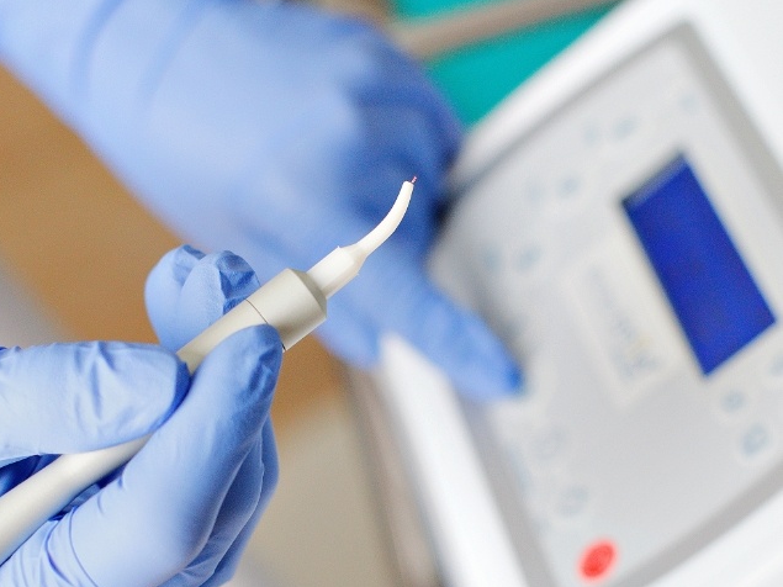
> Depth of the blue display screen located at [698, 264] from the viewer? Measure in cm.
50.6 centimeters
